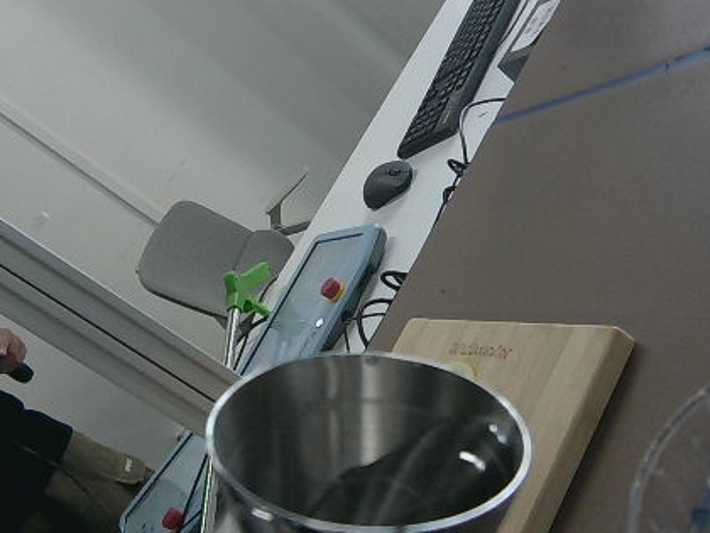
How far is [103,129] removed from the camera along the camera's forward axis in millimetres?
2512

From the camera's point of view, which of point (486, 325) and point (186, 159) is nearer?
point (486, 325)

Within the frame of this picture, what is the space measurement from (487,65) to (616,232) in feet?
2.39

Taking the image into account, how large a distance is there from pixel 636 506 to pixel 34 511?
157.0 cm

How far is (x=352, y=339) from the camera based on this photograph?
3.353ft

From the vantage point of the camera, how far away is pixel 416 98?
56.19 inches

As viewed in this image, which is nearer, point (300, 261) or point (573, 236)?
point (573, 236)

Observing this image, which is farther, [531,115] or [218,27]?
[218,27]

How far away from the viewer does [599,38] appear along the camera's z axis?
2.489ft

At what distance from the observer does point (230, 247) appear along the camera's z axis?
2.21m

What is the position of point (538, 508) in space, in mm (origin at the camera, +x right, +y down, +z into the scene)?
(102, 135, 446)

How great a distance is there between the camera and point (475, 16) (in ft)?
4.51

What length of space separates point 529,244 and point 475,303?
0.06 m

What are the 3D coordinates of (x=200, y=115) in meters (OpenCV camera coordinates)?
(-0.529, -0.516, 2.664)

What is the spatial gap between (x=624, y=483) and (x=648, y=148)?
0.883 feet

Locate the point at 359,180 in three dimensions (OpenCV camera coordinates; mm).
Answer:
(7, -154, 1409)

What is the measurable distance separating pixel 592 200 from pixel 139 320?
36.7 cm

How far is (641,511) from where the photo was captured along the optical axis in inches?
6.28

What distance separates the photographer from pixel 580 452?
0.46 m

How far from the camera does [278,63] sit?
9.172ft

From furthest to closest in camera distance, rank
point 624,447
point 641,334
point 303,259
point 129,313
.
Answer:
point 303,259 → point 129,313 → point 641,334 → point 624,447

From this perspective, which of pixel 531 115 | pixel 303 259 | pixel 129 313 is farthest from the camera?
pixel 303 259

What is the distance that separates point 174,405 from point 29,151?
2.02 metres
